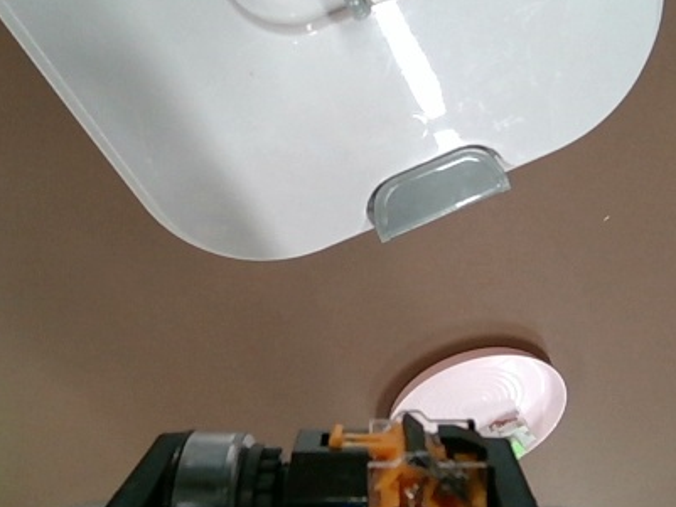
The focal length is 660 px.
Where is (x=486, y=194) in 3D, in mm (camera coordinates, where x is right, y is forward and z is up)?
(67, 290, 27)

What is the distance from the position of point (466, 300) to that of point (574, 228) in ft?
0.356

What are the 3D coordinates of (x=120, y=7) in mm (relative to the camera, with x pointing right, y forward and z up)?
(-75, 227, 85)

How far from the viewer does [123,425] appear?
1.911ft

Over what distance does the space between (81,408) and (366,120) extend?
0.414 metres

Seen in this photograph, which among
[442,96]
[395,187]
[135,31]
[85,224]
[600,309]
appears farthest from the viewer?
[600,309]

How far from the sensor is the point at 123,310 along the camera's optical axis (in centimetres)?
50.5

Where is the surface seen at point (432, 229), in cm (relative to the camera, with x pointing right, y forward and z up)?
(7.4, 50.4, 1.8)

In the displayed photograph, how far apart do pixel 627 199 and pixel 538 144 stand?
0.912 feet

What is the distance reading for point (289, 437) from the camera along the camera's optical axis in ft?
2.068

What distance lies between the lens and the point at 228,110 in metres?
0.256

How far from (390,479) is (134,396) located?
472 mm

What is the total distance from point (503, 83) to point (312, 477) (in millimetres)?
191

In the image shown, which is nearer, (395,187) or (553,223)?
(395,187)

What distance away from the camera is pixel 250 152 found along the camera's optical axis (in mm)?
268

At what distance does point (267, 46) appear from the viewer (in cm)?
24.3

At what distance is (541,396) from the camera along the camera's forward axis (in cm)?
64.1

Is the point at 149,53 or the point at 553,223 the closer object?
the point at 149,53

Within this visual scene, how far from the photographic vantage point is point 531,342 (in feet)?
1.998

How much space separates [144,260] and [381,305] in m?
0.192

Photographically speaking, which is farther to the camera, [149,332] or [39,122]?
[149,332]

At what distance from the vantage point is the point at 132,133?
0.838ft

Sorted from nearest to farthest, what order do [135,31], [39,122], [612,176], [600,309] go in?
[135,31]
[39,122]
[612,176]
[600,309]
